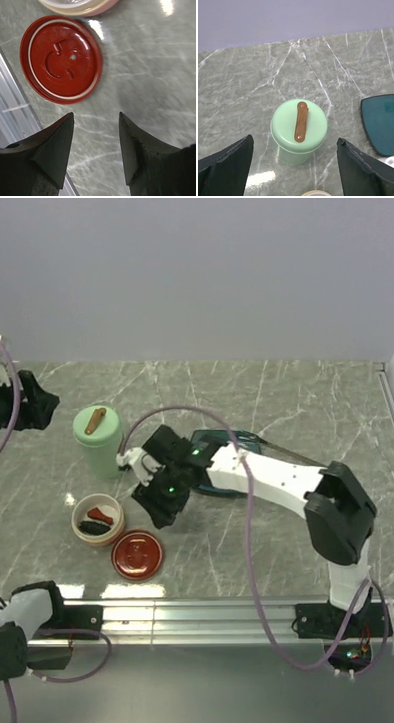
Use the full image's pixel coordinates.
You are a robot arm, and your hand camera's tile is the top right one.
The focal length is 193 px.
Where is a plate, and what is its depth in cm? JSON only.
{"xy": [391, 125], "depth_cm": 54.8}
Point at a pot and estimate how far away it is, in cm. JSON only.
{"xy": [293, 157], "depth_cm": 40.7}
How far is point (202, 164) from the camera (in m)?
0.090
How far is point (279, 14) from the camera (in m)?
0.552
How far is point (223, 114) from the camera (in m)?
0.514
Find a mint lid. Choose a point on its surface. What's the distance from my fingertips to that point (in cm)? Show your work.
Where the fingertips would meet: at (294, 141), depth ≈ 14.9 cm
Mint lid: at (315, 130), depth ≈ 35.5 cm
Ahead = object depth − fingertip depth = 35.5 − 14.9 = 20.6 cm
Right of the fingertips ≈ 3.0 cm
Down from the fingertips ≈ 0.3 cm
Straight-line distance = √(ahead² + right² + down²) = √(20.6² + 3.0² + 0.3²) = 20.8 cm
